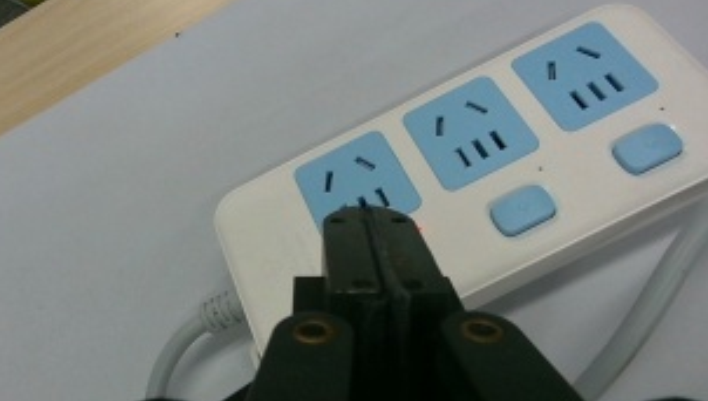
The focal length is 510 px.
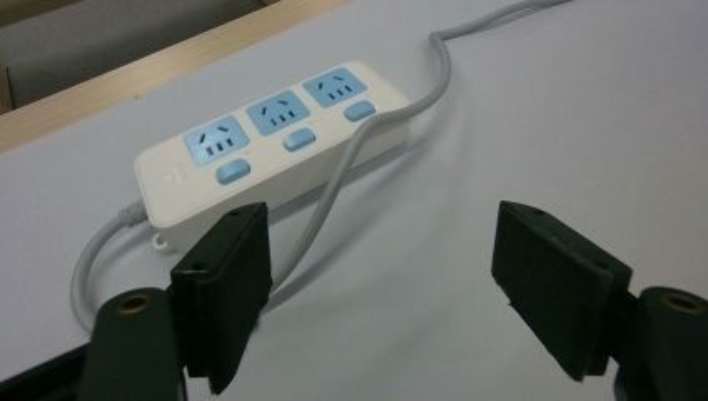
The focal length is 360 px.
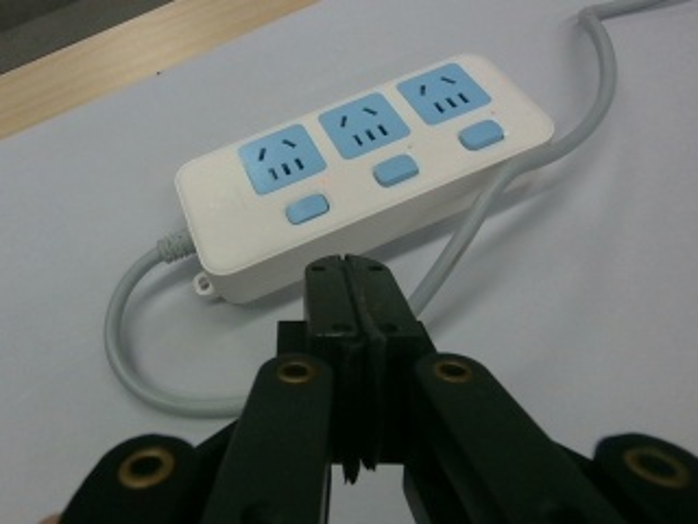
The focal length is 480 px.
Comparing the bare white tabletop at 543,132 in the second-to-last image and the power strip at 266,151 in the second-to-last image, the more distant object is the bare white tabletop.
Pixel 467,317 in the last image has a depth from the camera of 21.3cm.
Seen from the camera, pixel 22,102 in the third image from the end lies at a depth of 27.2cm.
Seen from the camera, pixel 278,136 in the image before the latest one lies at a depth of 21.6cm.
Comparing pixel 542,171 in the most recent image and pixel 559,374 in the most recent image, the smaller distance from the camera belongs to pixel 559,374 in the most recent image.
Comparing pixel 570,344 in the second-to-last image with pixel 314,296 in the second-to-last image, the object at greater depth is pixel 314,296 in the second-to-last image.
